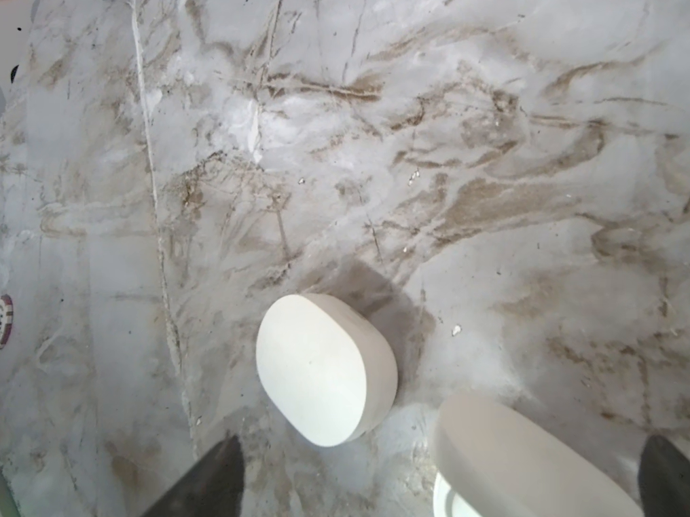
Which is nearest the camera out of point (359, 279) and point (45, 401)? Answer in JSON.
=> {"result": "point (359, 279)"}
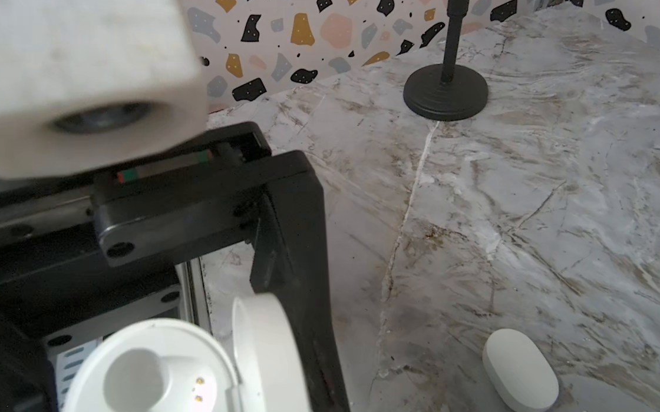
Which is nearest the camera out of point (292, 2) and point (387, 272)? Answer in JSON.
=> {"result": "point (387, 272)"}
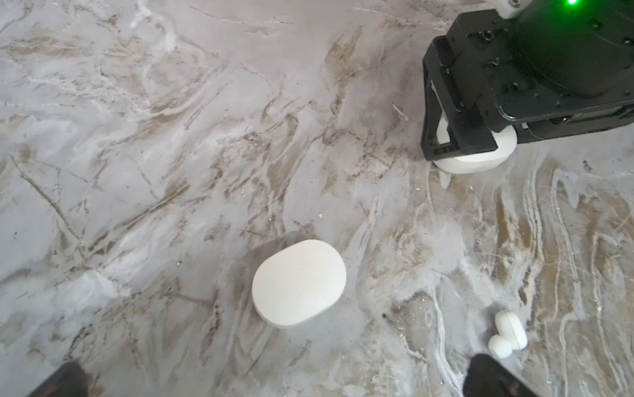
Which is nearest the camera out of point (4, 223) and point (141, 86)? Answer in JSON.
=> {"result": "point (4, 223)"}
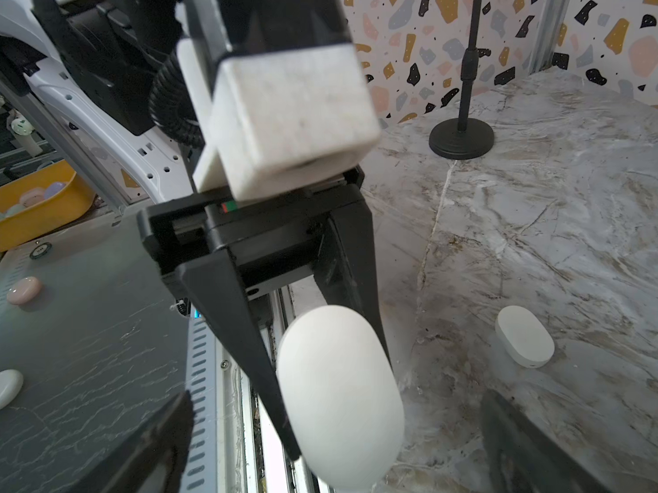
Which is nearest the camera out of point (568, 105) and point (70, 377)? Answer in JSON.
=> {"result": "point (70, 377)"}
